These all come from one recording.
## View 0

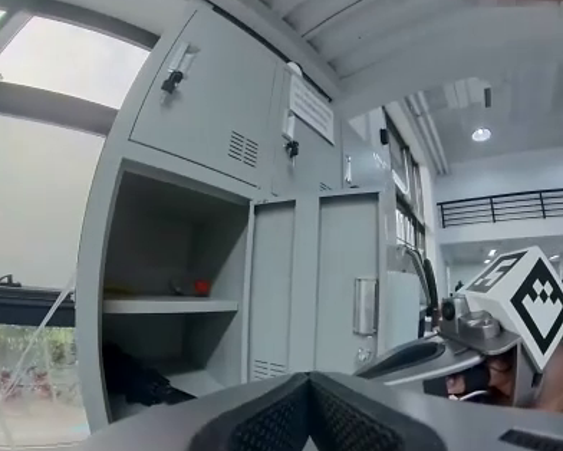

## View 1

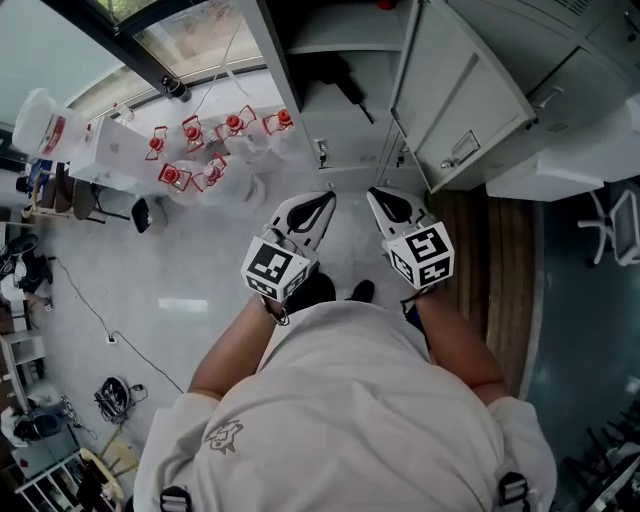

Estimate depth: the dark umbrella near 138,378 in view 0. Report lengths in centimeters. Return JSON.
{"answer_cm": 33.0}

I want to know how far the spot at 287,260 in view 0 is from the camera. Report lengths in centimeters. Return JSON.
{"answer_cm": 39.4}

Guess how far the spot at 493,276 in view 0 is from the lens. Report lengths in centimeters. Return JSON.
{"answer_cm": 13.2}

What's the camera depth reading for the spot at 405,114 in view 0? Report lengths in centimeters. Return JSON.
{"answer_cm": 403.8}

